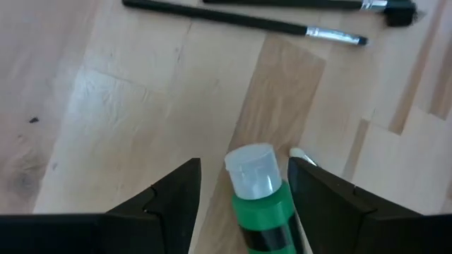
<question>Determine the vector, in mm, from the camera's origin to the green paint bottle, with components along x right, y down, z forward.</question>
<answer>[18, 37, 112]</answer>
